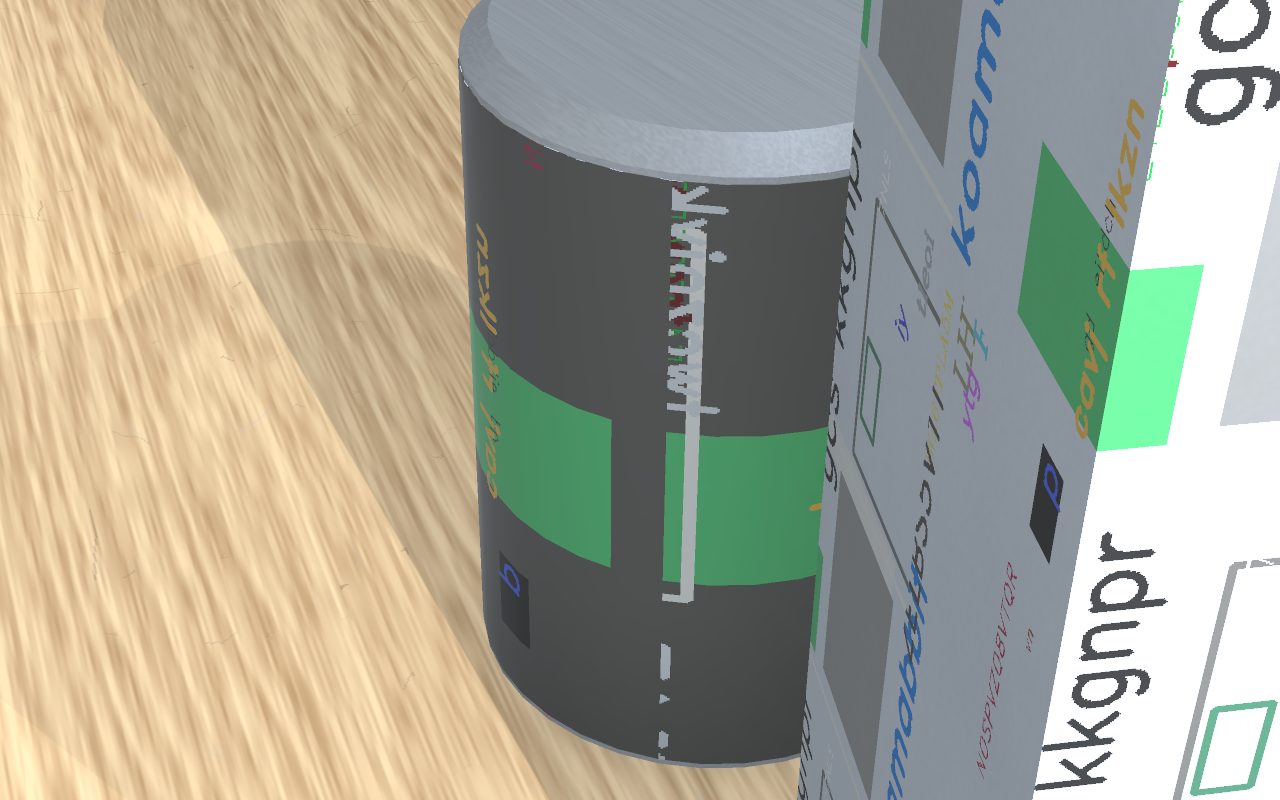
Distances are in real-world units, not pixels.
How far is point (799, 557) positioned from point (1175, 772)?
0.116 m

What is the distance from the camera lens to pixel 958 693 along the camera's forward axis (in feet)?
0.603

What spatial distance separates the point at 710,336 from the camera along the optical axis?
25.6 cm

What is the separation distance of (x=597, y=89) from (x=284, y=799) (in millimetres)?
121

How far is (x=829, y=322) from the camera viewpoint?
257mm

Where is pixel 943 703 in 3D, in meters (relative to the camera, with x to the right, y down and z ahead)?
(0.029, 0.029, 0.189)

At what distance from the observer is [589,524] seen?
281 mm

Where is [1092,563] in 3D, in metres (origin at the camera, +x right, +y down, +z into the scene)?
(0.034, 0.012, 0.150)

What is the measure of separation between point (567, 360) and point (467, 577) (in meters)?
0.086

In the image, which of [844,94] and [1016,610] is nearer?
[1016,610]

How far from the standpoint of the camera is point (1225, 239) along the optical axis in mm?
135

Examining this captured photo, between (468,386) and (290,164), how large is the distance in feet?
0.320

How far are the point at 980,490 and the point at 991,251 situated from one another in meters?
0.022

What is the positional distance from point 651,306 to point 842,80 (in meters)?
0.038

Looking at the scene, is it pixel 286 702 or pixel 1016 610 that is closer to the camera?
pixel 1016 610

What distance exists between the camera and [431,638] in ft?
1.085

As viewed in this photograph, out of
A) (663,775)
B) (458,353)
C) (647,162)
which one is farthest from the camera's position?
(458,353)

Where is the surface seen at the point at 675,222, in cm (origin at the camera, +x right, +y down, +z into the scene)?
(0.4, -2.2, 24.7)

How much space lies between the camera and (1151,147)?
0.129m

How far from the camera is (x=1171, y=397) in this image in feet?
0.466

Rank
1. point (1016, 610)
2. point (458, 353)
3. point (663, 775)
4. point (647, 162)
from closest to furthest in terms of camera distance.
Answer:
point (1016, 610)
point (647, 162)
point (663, 775)
point (458, 353)

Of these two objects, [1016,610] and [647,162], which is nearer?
[1016,610]

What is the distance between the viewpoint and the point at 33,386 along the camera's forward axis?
1.268ft
